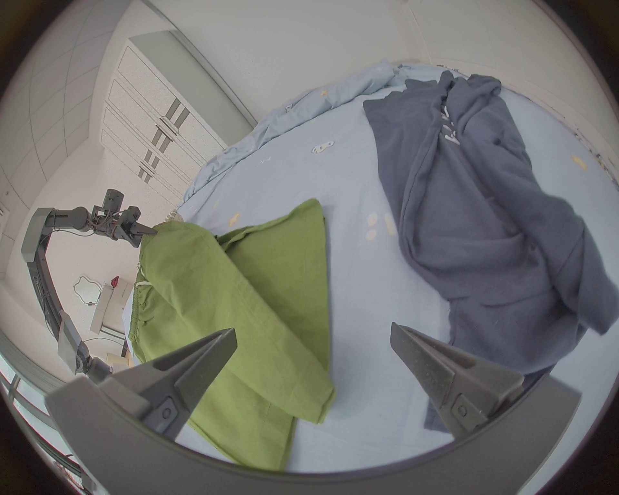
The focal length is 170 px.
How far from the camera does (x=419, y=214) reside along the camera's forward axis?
12.3cm

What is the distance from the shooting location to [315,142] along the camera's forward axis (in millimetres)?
346

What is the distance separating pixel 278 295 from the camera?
16.0 cm

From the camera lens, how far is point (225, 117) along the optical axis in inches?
45.97

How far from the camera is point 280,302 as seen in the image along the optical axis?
6.05 inches

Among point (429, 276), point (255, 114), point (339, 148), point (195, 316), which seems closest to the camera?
point (429, 276)

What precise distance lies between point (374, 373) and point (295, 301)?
0.087 meters

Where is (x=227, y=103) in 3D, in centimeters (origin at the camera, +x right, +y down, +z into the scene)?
(-76.9, -136.6, 118.1)

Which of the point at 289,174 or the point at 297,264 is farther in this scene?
the point at 289,174

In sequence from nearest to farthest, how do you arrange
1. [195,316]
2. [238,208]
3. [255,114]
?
[195,316] → [238,208] → [255,114]

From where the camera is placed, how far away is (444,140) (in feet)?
0.449

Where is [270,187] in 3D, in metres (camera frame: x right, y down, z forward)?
(-0.078, -0.121, 0.323)

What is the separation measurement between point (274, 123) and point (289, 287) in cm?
71.4

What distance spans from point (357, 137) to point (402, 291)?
28.4cm

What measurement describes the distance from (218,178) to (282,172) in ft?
1.935

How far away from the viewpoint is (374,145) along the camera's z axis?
227mm

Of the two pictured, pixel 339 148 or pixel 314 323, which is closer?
pixel 314 323

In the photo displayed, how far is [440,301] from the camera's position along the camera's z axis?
0.090 metres

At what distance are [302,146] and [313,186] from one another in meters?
0.202

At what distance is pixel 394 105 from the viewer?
0.246 metres

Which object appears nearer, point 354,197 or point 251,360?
point 251,360

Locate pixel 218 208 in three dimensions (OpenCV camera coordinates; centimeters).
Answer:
(-26.1, -11.4, 44.1)

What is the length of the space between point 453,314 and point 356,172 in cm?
19.7
